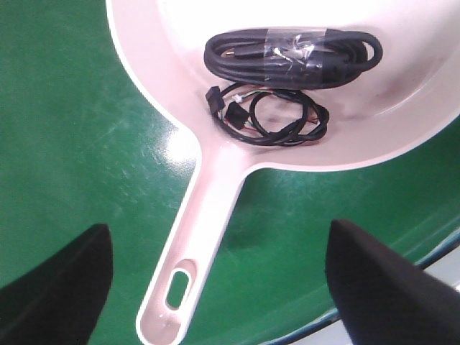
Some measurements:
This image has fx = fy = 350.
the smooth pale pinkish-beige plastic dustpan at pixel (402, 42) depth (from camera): 0.217 m.
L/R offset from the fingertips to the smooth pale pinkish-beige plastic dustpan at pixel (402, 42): 0.113 m to the right.
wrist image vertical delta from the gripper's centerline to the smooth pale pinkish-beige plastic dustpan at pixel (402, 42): 0.057 m up.
